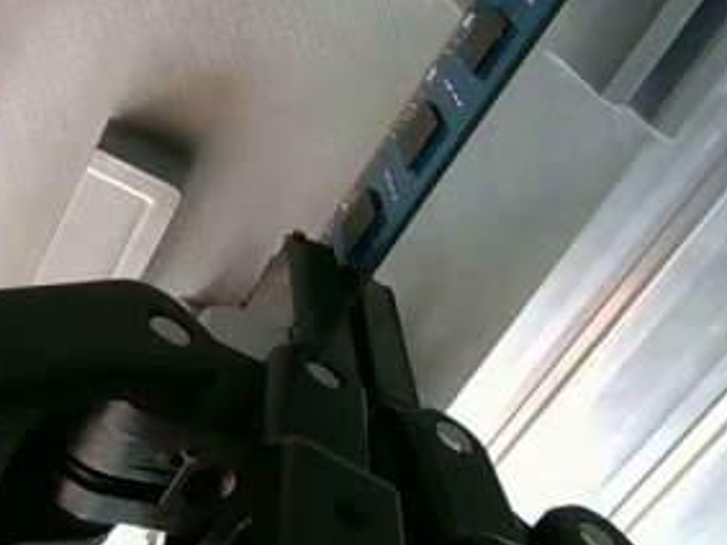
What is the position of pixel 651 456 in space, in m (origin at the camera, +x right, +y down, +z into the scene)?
(0.065, 0.042, 0.238)

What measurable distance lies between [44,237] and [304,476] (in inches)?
4.62

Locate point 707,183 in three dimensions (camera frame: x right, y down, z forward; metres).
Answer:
(0.066, -0.017, 0.209)

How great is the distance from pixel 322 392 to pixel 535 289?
10.0cm

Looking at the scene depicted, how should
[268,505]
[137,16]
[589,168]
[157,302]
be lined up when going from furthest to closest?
1. [589,168]
2. [137,16]
3. [157,302]
4. [268,505]

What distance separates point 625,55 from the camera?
170 millimetres

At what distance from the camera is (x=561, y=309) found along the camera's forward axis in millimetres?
219

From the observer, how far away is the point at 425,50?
18.7 cm

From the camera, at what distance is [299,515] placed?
0.089 metres

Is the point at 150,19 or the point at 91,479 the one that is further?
the point at 150,19

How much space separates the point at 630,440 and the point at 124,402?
15.7 cm

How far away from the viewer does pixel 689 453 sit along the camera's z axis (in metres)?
0.238

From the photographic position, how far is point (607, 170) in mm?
201

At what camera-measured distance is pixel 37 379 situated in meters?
0.098

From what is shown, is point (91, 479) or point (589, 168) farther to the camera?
point (589, 168)

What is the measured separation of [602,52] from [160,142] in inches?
3.08

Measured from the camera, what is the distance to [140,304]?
119 mm

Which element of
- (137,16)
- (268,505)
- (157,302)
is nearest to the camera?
(268,505)

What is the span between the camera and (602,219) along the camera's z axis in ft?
0.692

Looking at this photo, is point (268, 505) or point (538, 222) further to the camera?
point (538, 222)

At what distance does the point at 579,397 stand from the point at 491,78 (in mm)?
98

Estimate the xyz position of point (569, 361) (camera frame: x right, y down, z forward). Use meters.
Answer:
(0.044, 0.020, 0.225)
